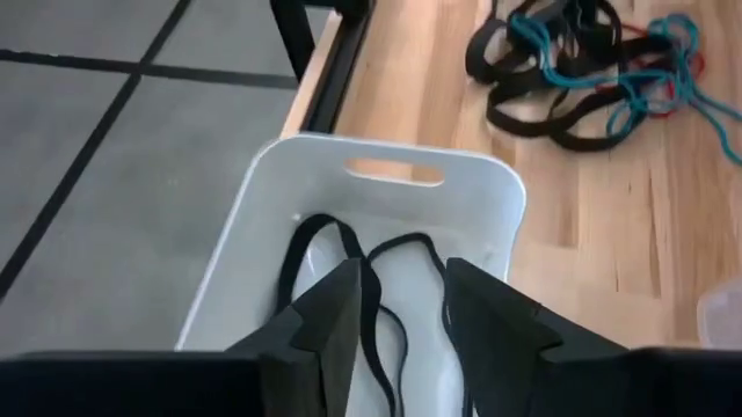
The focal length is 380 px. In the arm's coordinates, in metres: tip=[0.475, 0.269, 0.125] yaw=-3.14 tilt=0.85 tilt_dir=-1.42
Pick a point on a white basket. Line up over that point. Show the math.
White basket: at (493, 190)
Where the gripper would land: (427, 345)
Error right in the image ≈ 0.041 m
Error up in the image ≈ 0.066 m
Image right, in the arm's axes = (cos(yaw), sin(yaw)) = (cos(-3.14), sin(-3.14)) = (-1.000, -0.002)
Image up, in the arm's axes = (-sin(yaw), cos(yaw)) = (0.002, -1.000)
Move = error right * image right + error up * image up = 0.041 * (-1.000, -0.002) + 0.066 * (0.002, -1.000) = (-0.041, -0.066) m
Target = tip + move = (0.475, 0.269) + (-0.041, -0.066) = (0.434, 0.203) m
Distance to move = sqrt((-0.041)^2 + (-0.066)^2) = 0.078 m
Lined up already (within 0.02 m)? 0.078 >= 0.02, so no
